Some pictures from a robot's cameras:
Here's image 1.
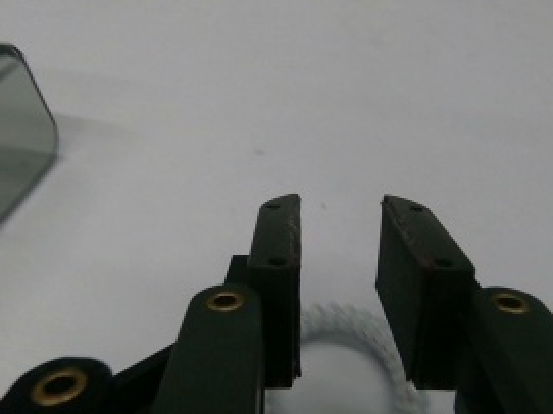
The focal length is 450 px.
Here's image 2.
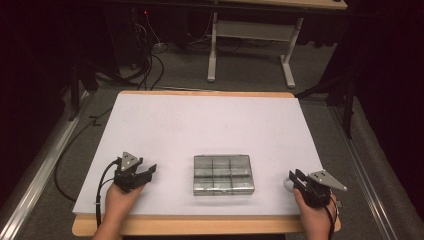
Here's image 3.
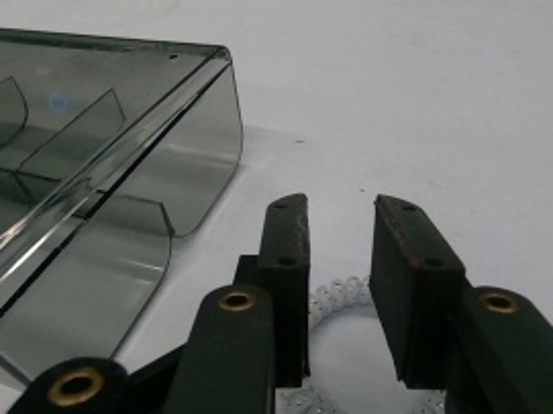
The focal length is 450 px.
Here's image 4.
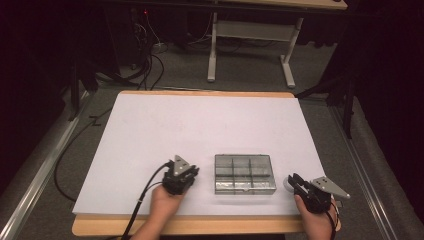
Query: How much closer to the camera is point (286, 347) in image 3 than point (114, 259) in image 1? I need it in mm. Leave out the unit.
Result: 86
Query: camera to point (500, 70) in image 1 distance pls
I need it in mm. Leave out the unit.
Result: 236
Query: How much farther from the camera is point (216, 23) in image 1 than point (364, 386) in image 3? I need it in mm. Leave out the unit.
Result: 172
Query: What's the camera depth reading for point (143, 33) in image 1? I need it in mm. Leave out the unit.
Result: 283
